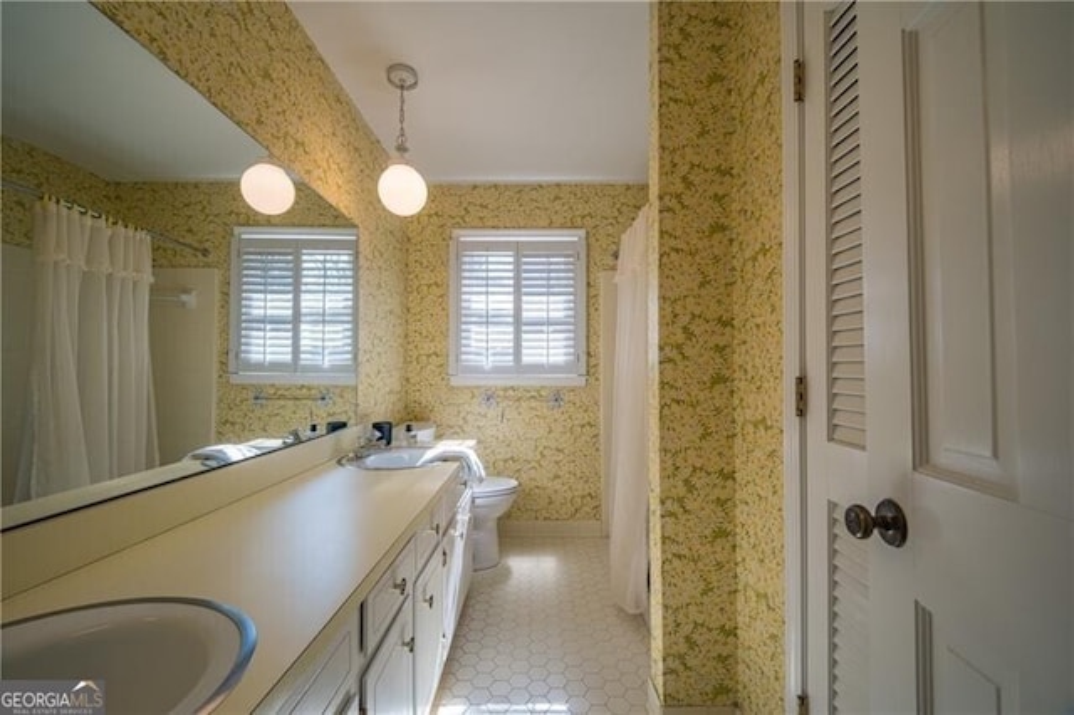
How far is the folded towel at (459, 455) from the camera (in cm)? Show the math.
Endpoints: (421, 456), (486, 477)
True size ≈ 31.3 cm
Size in pixels = √((486 − 421)² + (477 − 456)²) = 68 px
Focal length ≈ 410 px
Distance from the camera = focal length × true size / size in pixels = 410 × 31.3 / 68 = 188.7 cm
